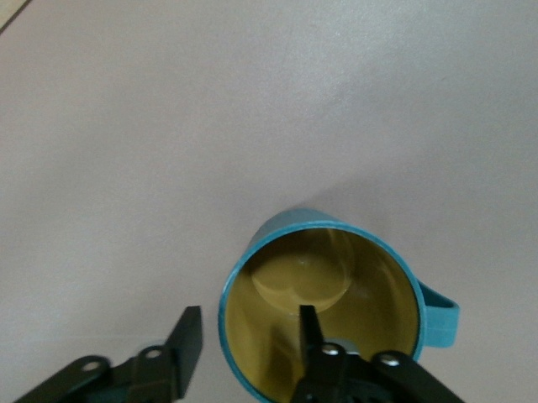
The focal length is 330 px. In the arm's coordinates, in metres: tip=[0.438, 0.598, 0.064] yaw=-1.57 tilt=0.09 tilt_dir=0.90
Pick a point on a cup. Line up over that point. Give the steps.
Cup: at (307, 258)
Spot straight below the gripper: (257, 295)
Gap right in the picture ≈ 0.032 m
Gap up in the picture ≈ 0.020 m
Picture right, in the arm's axes = (cos(yaw), sin(yaw)) = (cos(-1.57), sin(-1.57)) = (0.001, -1.000)
Picture up, in the arm's axes = (-sin(yaw), cos(yaw)) = (1.000, 0.001)
Move = gap right × picture right + gap up × picture up = 0.032 × (0.001, -1.000) + 0.020 × (1.000, 0.001) = (0.020, -0.032) m
Goal = tip + move = (0.438, 0.598) + (0.020, -0.032) = (0.458, 0.566) m
Length of the move = √(0.020² + (-0.032)²) = 0.038 m
Lined up before the move (within 0.02 m)? 0.038 ≥ 0.02, so no
